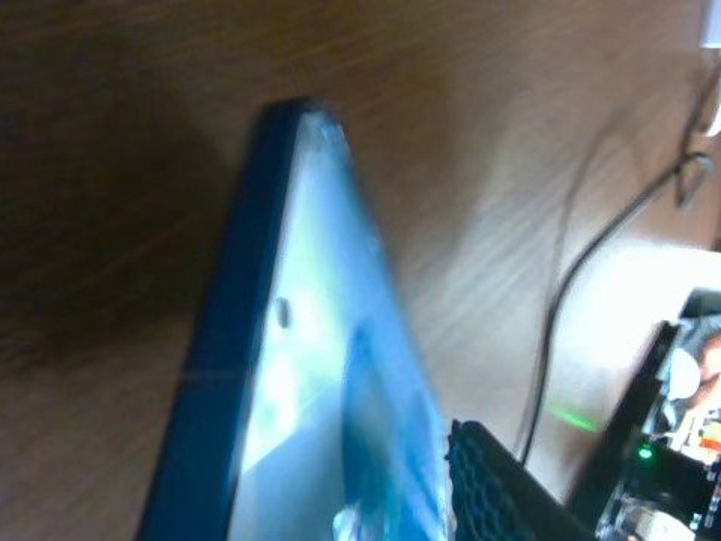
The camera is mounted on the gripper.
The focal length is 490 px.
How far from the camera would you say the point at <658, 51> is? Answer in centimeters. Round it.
approximately 30 centimeters
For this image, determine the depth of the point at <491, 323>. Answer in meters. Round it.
approximately 0.22 meters
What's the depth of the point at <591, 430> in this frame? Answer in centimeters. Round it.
approximately 43 centimeters
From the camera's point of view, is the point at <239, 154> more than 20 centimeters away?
no
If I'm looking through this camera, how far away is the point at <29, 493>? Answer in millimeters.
approximately 94 millimeters
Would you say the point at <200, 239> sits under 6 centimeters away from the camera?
no
